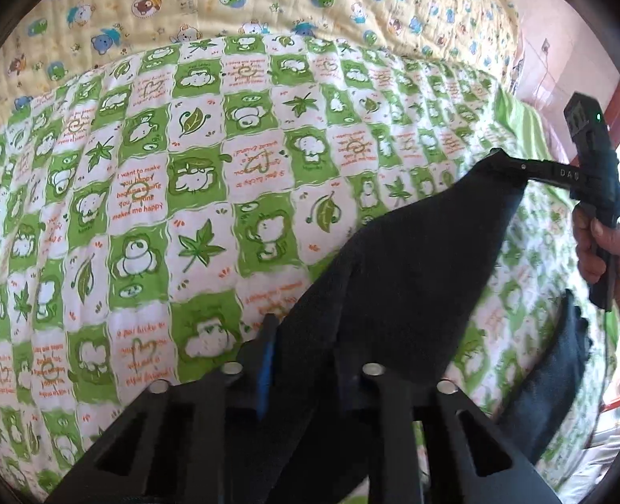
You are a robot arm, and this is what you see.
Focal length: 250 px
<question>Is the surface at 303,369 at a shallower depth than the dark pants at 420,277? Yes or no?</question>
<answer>yes</answer>
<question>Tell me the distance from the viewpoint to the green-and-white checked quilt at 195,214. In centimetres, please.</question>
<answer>about 14.1 cm</answer>
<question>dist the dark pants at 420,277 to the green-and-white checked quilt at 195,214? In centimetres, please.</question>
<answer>about 14.9 cm</answer>
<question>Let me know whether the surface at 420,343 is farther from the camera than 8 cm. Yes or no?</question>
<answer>yes</answer>
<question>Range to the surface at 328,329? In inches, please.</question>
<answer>about 4.6 in</answer>
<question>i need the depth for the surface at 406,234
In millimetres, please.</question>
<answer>about 162 mm</answer>
